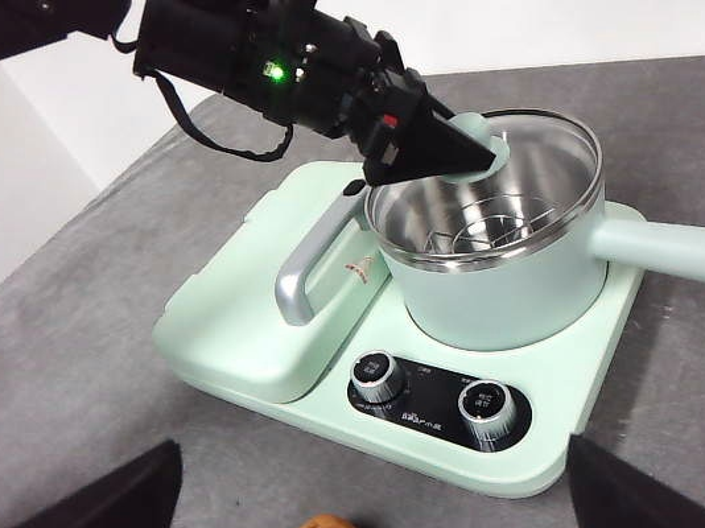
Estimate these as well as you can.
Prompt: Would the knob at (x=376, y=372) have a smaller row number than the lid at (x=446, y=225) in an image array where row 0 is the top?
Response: No.

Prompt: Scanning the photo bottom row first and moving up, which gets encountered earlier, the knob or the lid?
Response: The knob.

